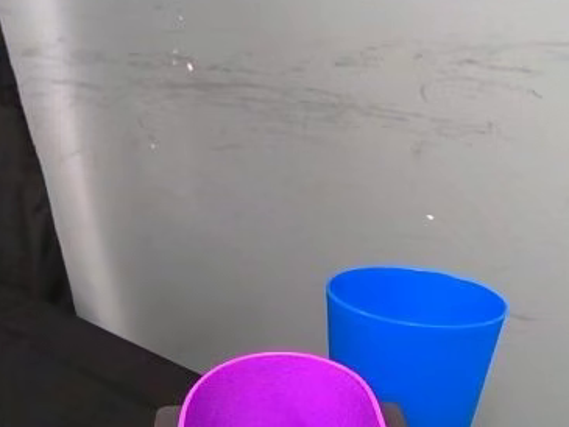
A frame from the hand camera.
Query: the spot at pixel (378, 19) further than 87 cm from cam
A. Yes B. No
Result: B. No
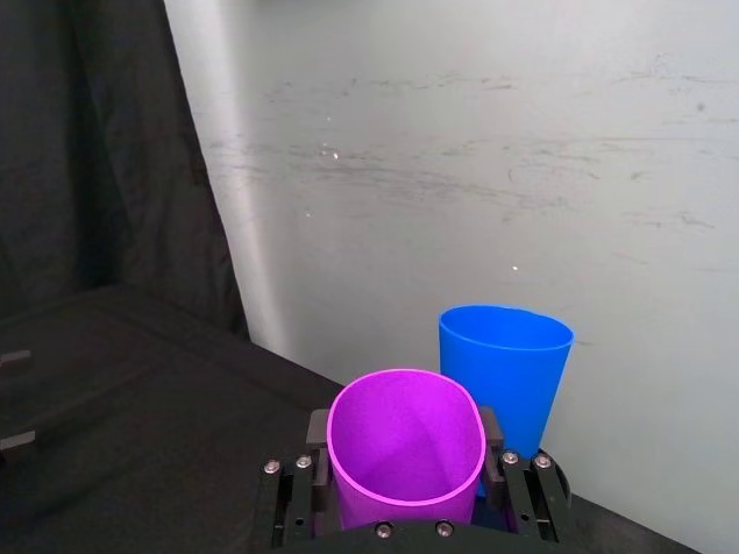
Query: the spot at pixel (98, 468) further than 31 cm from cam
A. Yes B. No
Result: A. Yes
